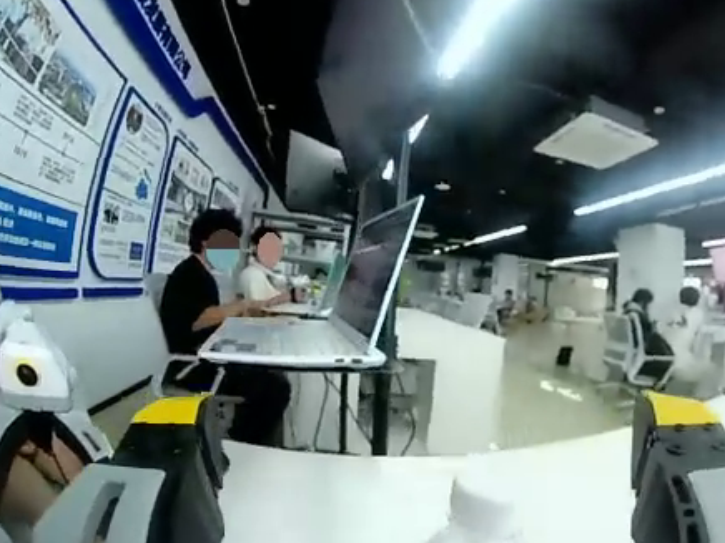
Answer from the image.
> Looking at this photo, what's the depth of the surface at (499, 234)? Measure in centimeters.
Somewhere near 490.5 cm.
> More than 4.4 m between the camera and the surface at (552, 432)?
no
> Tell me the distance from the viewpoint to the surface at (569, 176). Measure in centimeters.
371.9 cm or so.
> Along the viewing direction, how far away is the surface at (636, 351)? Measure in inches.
Depth: 81.0 in.
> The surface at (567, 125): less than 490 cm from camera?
yes
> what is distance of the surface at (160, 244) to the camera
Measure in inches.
The surface at (160, 244) sits about 93.1 in away.
